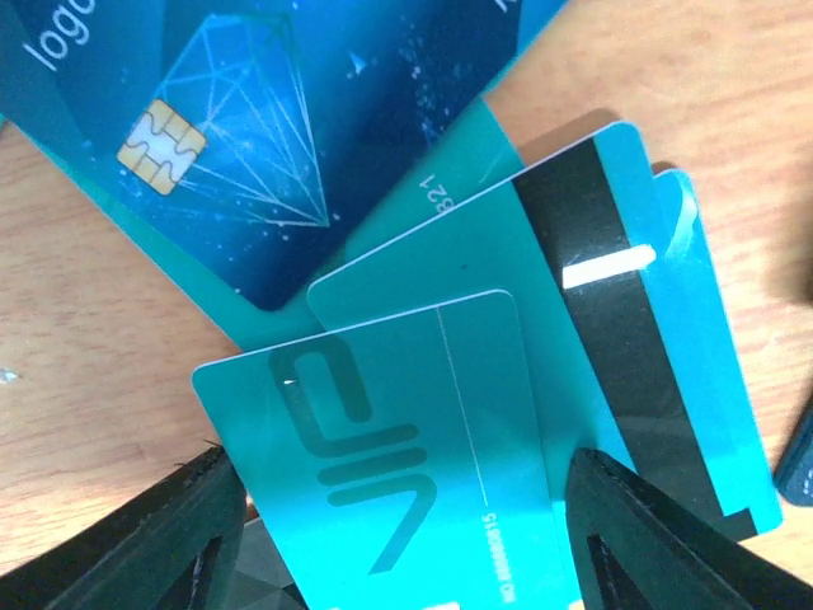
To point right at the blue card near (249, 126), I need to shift 0.8 inches left and 2.5 inches up.
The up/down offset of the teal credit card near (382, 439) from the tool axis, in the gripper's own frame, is 0.5 inches up.
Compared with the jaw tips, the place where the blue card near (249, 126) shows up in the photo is higher.
